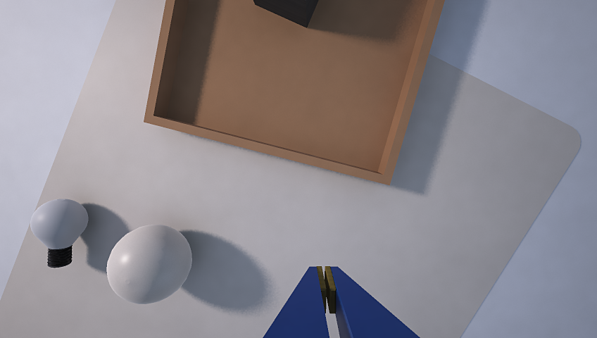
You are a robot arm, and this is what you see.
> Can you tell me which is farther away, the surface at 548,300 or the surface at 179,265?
surface at 548,300
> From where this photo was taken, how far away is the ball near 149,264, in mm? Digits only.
204
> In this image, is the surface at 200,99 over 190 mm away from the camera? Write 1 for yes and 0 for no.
1
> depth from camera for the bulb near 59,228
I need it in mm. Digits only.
229
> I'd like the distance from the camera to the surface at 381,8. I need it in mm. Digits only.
227
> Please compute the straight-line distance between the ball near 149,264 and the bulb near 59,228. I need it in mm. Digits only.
93
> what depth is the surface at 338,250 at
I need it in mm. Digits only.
255
